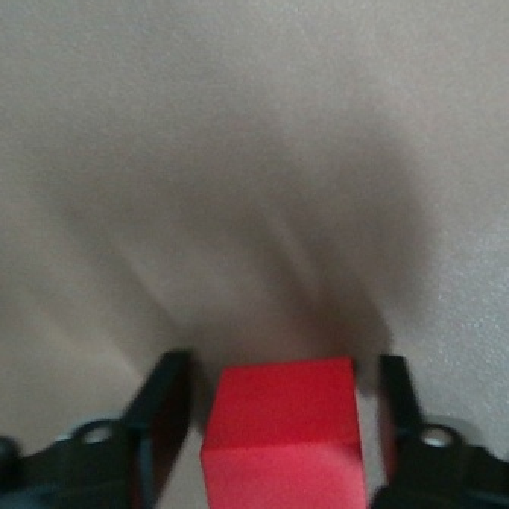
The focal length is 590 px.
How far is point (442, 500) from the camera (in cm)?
9.0
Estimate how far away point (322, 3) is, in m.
0.14
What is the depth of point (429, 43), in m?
0.14
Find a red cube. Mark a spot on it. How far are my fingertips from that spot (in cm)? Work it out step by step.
Where the fingertips would meet: at (283, 410), depth: about 16.4 cm
Red cube: at (283, 448), depth: about 12.2 cm
Forward = object depth - fingertip depth = 12.2 - 16.4 = -4.2 cm
Right of the fingertips: about 0.3 cm
Down from the fingertips: about -0.8 cm
Distance = sqrt(forward^2 + right^2 + down^2) = sqrt((-4.2)^2 + 0.3^2 + (-0.8)^2) = 4.3 cm
